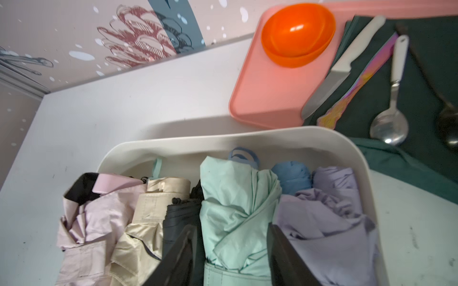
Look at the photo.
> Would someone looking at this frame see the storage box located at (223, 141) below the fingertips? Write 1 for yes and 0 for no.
0.
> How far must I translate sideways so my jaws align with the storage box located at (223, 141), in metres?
The side offset from the fingertips to the storage box located at (223, 141) works out to 0.01 m left.
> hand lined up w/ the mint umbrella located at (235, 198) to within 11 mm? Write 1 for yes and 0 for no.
0
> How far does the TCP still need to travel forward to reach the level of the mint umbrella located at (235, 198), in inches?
For the fingertips to be even with the mint umbrella located at (235, 198), the arm must advance 2 in.
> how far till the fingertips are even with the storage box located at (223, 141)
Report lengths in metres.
The axial distance from the jaws to the storage box located at (223, 141) is 0.13 m.
